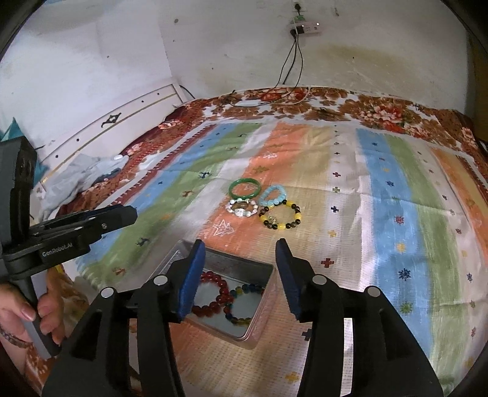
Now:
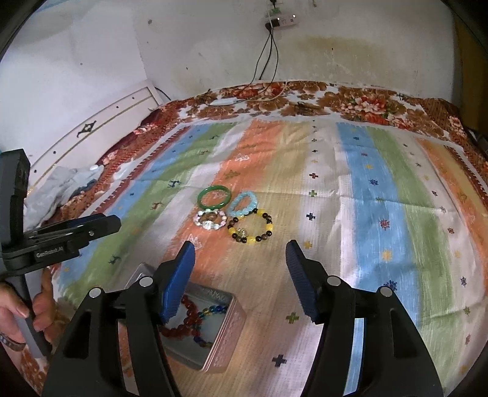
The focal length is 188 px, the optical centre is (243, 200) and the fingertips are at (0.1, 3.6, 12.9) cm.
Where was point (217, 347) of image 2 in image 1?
[255, 321]
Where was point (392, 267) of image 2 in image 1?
[406, 257]
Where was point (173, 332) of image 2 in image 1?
[204, 310]
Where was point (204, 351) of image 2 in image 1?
[235, 328]
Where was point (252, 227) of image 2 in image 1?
[281, 215]
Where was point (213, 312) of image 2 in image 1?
[245, 291]
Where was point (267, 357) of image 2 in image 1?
[297, 332]
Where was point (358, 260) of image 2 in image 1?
[376, 249]
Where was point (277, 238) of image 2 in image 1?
[305, 226]
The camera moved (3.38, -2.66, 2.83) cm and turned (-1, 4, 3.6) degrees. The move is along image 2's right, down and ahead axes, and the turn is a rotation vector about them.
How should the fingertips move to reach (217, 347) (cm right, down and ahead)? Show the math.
Same point in image 1: (255, 321)
Lens distortion: too large to triangulate
Depth by eye ≈ 13.2 cm
Right of the camera ≈ -2.3 cm
Down from the camera ≈ 13.5 cm
From the fingertips = (right, down, depth) − fingertips = (-2.3, 13.5, 13.2) − (0.1, 3.6, 12.9) = (-2.4, 9.9, 0.3) cm
Between the fingers? no
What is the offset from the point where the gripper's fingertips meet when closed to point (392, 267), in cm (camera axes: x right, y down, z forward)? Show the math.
Same point in image 1: (406, 257)
Lens distortion: too large to triangulate
Depth by eye ≈ 20.4 cm
Right of the camera ≈ 22.6 cm
Down from the camera ≈ 10.1 cm
From the fingertips = (right, down, depth) − fingertips = (22.6, 10.1, 20.4) − (0.1, 3.6, 12.9) = (22.5, 6.5, 7.5) cm
Between the fingers? no
